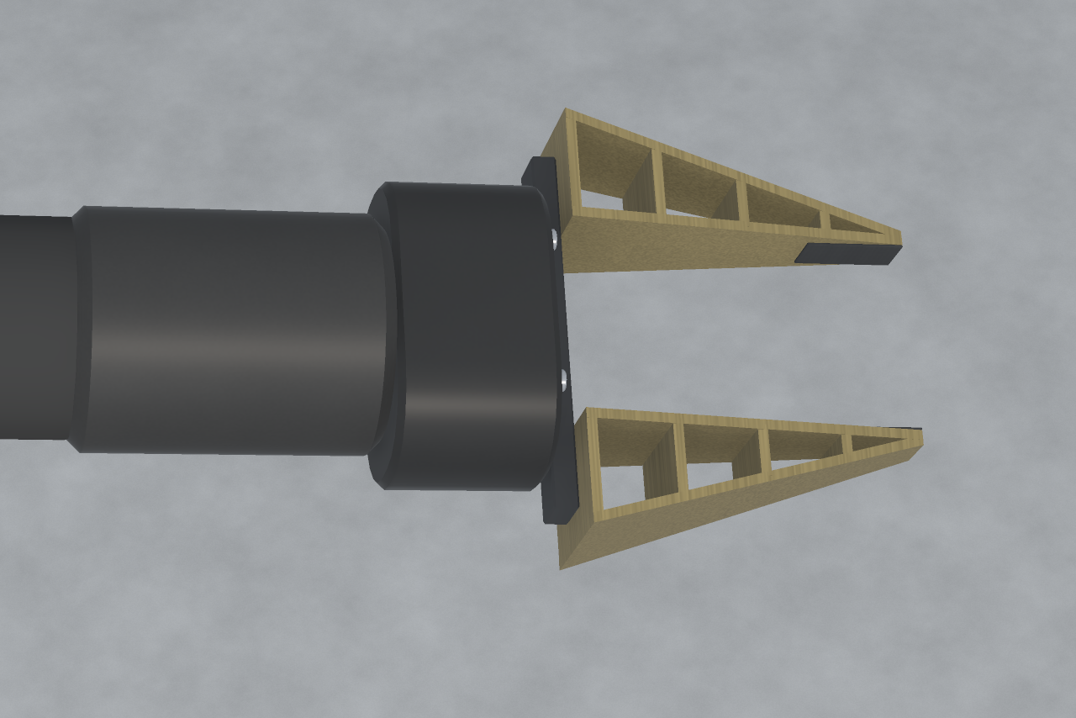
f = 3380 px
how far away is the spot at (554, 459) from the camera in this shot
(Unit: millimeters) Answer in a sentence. That's 760 mm.
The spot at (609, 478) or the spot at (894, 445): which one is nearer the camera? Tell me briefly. Should be the spot at (894, 445).
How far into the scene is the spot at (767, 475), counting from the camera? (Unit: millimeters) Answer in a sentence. Its depth is about 764 mm.
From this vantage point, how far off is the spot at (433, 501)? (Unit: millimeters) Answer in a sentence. It's roughly 2191 mm from the lens.
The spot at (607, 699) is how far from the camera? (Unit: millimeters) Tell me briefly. About 2092 mm from the camera.
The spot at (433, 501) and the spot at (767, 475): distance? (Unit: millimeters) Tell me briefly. 1434 mm or so.
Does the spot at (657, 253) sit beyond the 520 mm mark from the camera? yes
